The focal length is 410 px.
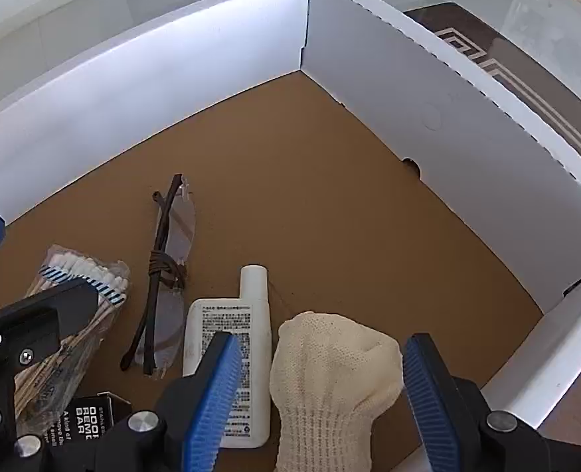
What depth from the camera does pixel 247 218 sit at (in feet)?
0.900

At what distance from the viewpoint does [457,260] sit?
0.257m

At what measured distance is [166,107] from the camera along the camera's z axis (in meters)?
0.299

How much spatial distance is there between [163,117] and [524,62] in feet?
1.251

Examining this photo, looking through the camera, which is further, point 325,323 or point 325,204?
point 325,204

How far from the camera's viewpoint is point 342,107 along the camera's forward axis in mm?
325

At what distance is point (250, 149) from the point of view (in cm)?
30.4

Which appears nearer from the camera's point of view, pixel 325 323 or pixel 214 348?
pixel 214 348

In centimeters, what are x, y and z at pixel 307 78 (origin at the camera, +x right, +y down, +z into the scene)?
(1.3, -14.1, 34.4)

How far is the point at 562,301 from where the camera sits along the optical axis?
21.1 cm

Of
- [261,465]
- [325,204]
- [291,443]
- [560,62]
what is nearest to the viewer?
[291,443]

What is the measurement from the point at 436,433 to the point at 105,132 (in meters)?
0.290

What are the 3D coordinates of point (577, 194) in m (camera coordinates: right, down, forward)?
(0.149, -0.022, 0.174)

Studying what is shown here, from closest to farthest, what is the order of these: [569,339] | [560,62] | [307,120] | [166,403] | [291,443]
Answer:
[166,403], [569,339], [291,443], [307,120], [560,62]

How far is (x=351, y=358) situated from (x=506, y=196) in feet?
0.451

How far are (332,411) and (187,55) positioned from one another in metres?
0.252

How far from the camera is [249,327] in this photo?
8.71 inches

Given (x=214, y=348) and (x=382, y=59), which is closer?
(x=214, y=348)

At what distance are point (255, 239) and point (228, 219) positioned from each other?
0.024 meters

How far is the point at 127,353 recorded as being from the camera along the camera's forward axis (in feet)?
0.740

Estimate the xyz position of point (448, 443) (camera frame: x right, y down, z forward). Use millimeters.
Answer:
(33, 44, 74)

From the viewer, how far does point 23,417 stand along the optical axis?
173 millimetres

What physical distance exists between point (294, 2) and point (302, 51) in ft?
0.183
